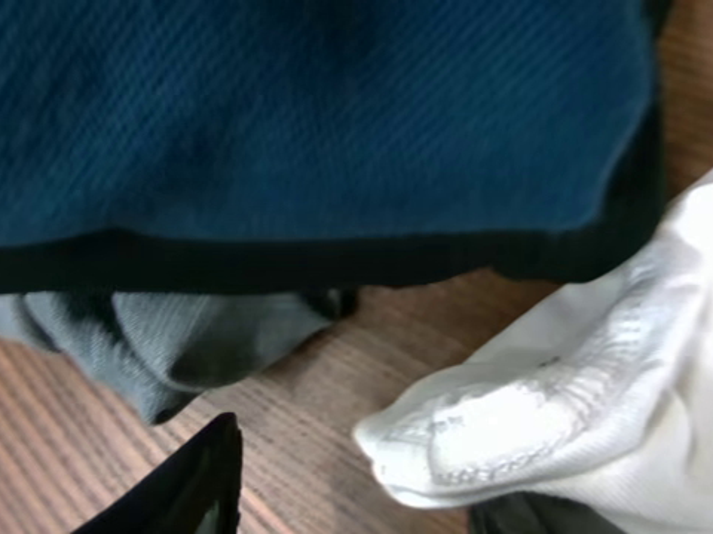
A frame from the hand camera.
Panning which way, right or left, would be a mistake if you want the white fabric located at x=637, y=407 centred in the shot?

Left

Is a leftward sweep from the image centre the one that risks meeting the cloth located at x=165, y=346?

Yes

